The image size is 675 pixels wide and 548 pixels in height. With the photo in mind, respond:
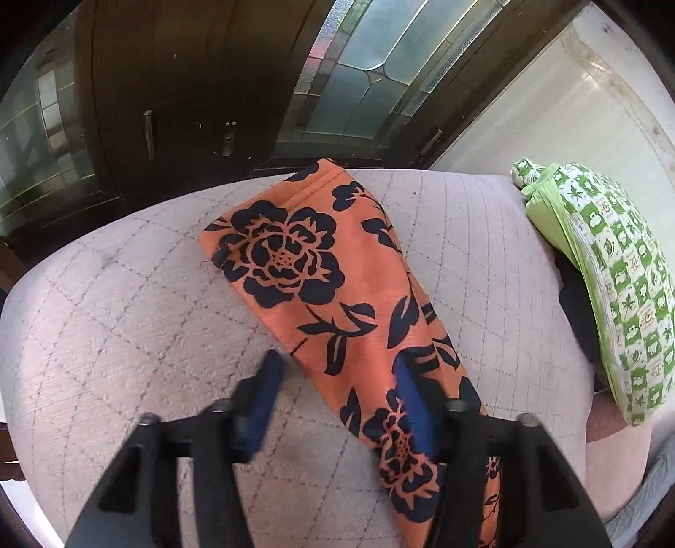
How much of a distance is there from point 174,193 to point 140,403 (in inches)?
21.56

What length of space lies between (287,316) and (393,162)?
0.785 meters

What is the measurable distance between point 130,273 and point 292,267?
0.092m

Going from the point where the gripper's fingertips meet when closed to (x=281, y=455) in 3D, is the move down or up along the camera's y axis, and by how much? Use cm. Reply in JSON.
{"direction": "down", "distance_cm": 4.5}

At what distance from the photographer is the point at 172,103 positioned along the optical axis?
0.283 metres

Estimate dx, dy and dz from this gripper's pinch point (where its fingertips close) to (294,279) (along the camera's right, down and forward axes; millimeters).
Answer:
(-22, -40, 5)

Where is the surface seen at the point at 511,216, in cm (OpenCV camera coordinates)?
(26.4, -10.8, 31.4)

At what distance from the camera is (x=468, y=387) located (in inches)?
6.24

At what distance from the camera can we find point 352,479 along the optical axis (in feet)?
0.361

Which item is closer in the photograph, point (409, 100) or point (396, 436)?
point (396, 436)

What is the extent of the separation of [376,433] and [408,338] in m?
0.053

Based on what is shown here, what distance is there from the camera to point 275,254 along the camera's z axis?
136 millimetres

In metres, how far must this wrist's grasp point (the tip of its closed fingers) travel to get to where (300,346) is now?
0.020

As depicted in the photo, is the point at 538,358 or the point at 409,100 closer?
the point at 538,358

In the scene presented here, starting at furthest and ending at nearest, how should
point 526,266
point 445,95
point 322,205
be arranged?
point 445,95 → point 526,266 → point 322,205

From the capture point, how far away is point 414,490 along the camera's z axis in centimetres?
9.6

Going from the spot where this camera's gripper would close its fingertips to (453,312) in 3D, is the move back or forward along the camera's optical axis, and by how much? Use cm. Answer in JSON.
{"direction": "forward", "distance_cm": 6.0}

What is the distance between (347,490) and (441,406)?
81mm

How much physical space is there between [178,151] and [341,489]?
562 millimetres

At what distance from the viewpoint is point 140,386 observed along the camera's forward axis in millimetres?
88

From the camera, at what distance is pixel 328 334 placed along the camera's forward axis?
0.426ft

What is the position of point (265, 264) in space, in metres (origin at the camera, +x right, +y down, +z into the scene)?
(-0.037, -0.012, 0.132)

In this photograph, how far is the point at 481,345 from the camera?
0.634ft

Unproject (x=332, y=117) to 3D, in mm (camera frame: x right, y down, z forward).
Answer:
(-9, -388, 494)

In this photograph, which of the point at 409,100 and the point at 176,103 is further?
the point at 409,100

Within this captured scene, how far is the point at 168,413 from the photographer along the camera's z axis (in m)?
0.090

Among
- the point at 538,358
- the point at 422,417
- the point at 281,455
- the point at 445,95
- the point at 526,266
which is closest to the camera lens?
the point at 422,417
